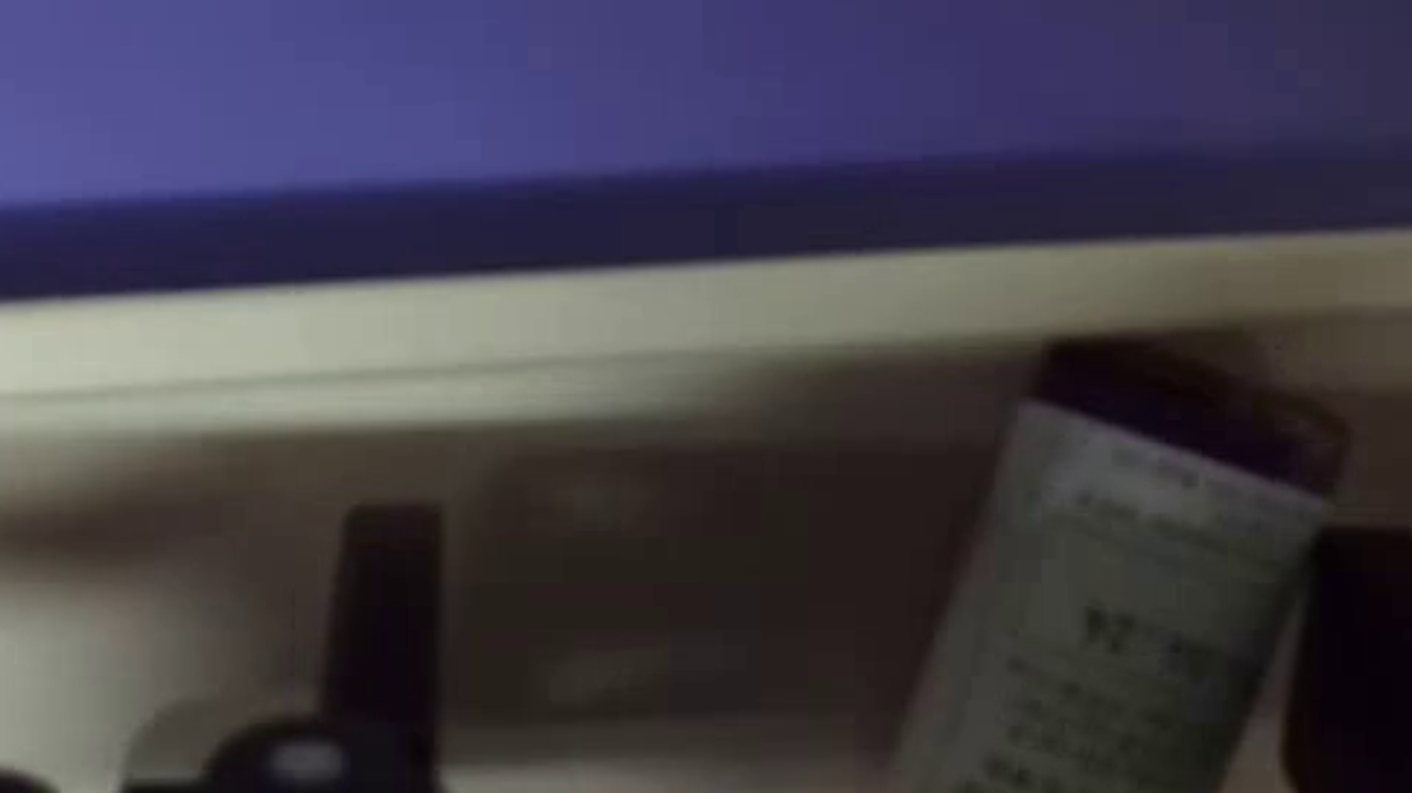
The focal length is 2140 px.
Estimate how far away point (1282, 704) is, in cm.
18.3
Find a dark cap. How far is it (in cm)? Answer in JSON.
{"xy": [1191, 415], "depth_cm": 16.3}
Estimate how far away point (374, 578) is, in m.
0.148
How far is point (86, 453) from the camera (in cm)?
17.0
